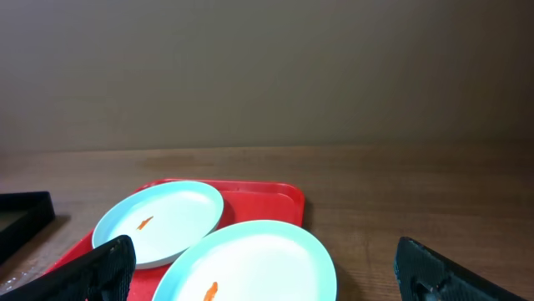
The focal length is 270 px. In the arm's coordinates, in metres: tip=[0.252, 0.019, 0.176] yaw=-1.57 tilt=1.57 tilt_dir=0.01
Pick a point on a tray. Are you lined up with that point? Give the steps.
Tray: at (267, 196)
Going straight down, the gripper lands: below the picture
Error right in the picture ≈ -0.016 m
Error up in the picture ≈ 0.304 m
Picture right, in the arm's axes = (cos(yaw), sin(yaw)) = (cos(-1.57), sin(-1.57)) = (0.001, -1.000)
Picture up, in the arm's axes = (-sin(yaw), cos(yaw)) = (1.000, 0.001)
Move = error right * picture right + error up * picture up = -0.016 * (0.001, -1.000) + 0.304 * (1.000, 0.001) = (0.304, 0.016) m
New position = tip + move = (0.252, 0.019) + (0.304, 0.016) = (0.556, 0.035) m
Length of the move = sqrt(0.304^2 + 0.016^2) = 0.304 m
Lined up (within 0.02 m)? 0.304 >= 0.02, so no
